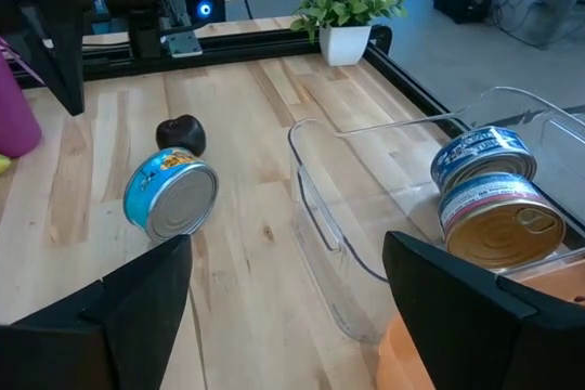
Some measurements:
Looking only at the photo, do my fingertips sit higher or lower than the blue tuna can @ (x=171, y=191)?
lower
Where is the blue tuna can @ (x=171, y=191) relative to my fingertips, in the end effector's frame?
0.086 m to the left, 0.045 m down, 0.176 m forward
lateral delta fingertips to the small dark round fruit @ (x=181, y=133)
0.100 m to the left
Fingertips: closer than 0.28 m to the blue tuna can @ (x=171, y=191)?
yes
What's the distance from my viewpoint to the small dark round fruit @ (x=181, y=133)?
0.386 m
